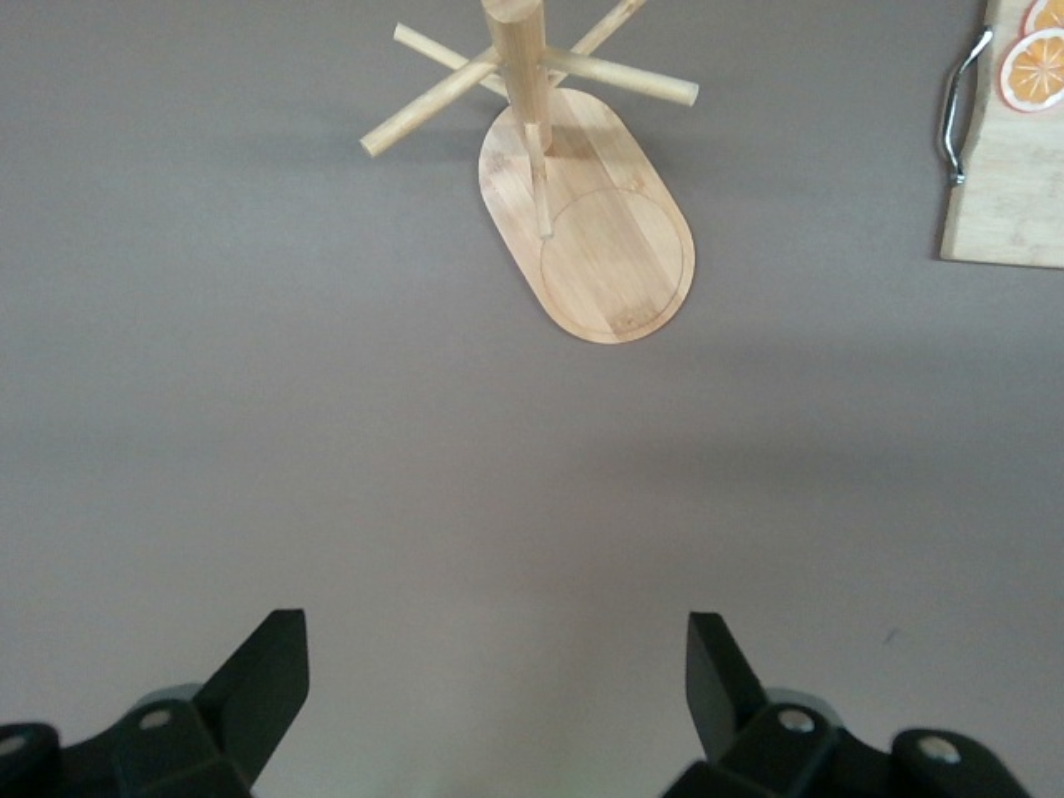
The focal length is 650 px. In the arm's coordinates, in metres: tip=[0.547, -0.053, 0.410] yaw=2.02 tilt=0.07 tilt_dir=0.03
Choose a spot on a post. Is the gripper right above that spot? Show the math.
Post: pixel (522, 70)
Where the gripper would land: (540, 402)
Offset right in the picture ≈ 0.003 m
Offset up in the picture ≈ 0.200 m
Picture right, in the arm's axes = (cos(yaw), sin(yaw)) = (cos(2.02), sin(2.02)) = (-0.434, 0.901)
Picture up, in the arm's axes = (-sin(yaw), cos(yaw)) = (-0.901, -0.434)
Move = offset right · picture right + offset up · picture up = 0.003 · (-0.434, 0.901) + 0.200 · (-0.901, -0.434) = (-0.182, -0.084) m
Goal = tip + move = (0.547, -0.053) + (-0.182, -0.084) = (0.365, -0.137) m
Length of the move = √((-0.182)² + (-0.084)²) = 0.200 m
Lined up (within 0.02 m)? 0.200 ≥ 0.02, so no
